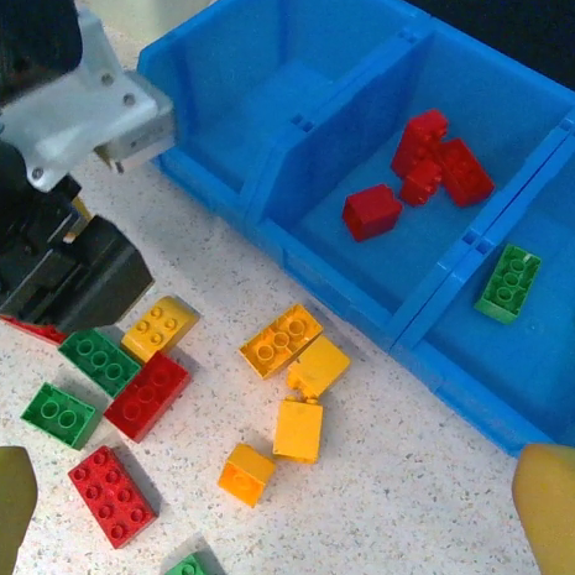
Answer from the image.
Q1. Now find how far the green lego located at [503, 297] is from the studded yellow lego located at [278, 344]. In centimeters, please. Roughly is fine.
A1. 19cm

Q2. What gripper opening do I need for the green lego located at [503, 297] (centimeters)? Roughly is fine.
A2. 3cm

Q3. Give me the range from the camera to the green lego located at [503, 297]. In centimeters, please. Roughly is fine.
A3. 40cm

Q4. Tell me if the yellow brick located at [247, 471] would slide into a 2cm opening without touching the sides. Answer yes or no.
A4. no

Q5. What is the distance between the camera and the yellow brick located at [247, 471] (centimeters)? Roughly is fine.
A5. 33cm

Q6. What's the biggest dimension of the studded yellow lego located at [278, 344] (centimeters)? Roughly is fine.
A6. 6cm

